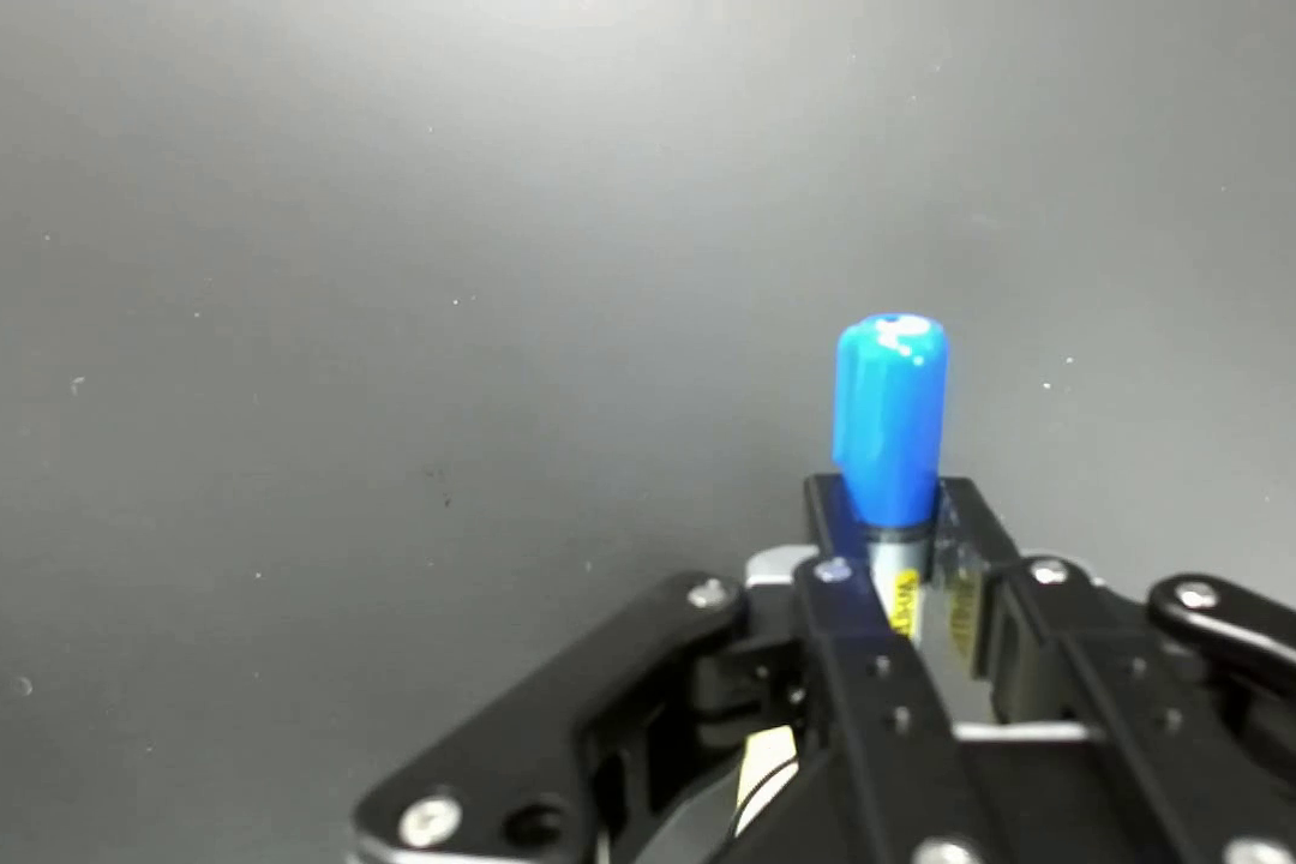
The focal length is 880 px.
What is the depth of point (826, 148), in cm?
35.0
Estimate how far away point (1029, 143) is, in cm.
34.5
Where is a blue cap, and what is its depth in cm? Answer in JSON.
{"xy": [894, 349], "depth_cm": 15.5}
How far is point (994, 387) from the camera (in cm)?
35.5
